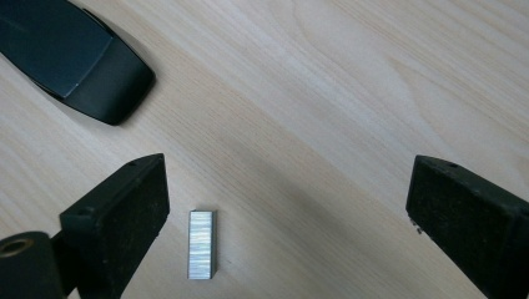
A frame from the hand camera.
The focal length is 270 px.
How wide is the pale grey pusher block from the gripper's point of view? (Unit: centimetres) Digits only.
1.3
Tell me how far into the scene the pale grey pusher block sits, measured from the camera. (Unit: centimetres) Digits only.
13.7
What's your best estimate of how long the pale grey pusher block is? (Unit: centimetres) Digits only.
3.4
